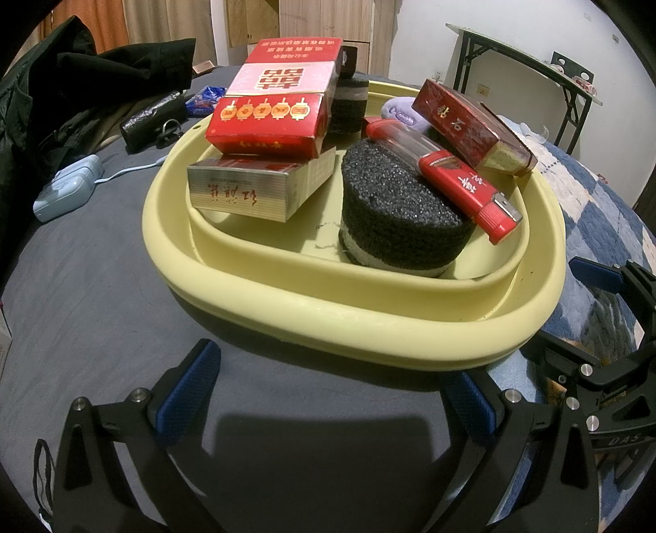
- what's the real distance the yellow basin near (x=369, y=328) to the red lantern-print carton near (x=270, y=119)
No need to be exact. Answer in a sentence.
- My estimate is 4 inches.
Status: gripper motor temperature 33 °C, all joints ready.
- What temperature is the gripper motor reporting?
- 33 °C
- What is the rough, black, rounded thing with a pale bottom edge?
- It looks like a thick black sponge with a lighter layer underneath.
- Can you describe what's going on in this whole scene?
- Several small boxes, a black spongy block and a red-and-clear tube sit in a shallow plastic container on a grey cloth surface. Black gripper fingers with blue pads reach in from the lower edges. Behind are dark clothing, a pale device with a cord, and a table by a white wall.
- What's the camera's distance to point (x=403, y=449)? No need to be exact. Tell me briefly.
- Somewhere near 3 inches.
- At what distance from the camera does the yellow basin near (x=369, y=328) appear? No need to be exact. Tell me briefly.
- 3 inches or so.
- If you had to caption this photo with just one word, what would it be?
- Clutter
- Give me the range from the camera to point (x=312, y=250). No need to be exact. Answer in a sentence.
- I'd say 5 inches.
